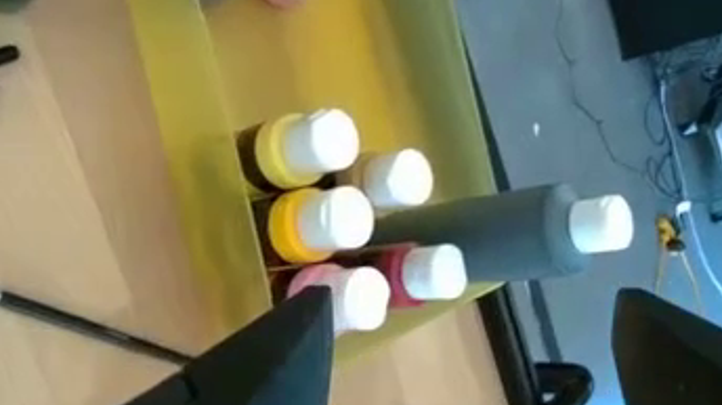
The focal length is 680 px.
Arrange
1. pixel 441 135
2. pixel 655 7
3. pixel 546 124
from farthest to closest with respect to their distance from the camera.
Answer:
pixel 655 7 → pixel 546 124 → pixel 441 135

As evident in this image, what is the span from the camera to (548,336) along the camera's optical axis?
2088 millimetres

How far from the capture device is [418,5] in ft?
1.461

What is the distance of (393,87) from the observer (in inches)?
18.41

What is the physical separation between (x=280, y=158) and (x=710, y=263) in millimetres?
3203

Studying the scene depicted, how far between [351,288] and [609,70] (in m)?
2.522

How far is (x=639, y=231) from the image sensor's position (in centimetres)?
258.3

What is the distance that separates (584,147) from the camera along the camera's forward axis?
2353 millimetres

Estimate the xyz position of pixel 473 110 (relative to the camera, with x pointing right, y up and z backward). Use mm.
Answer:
(73, 60, -438)

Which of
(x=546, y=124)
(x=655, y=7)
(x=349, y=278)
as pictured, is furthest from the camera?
(x=655, y=7)

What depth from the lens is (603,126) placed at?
245.9 centimetres

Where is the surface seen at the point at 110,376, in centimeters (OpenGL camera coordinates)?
(-11.3, -7.9, -31.8)

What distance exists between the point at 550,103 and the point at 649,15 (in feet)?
2.269

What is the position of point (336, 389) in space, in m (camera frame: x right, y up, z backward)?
(-0.013, -0.110, -0.405)

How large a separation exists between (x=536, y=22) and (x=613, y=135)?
0.589 metres

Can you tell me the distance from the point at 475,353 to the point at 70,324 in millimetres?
290

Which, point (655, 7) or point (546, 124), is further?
point (655, 7)

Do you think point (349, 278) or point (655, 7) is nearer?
point (349, 278)

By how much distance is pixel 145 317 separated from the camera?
33.3 centimetres

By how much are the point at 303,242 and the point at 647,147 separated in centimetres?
270.7

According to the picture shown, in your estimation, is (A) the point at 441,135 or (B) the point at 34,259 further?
(A) the point at 441,135

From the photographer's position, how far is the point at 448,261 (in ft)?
1.092

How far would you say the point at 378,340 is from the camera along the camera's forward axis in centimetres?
34.6
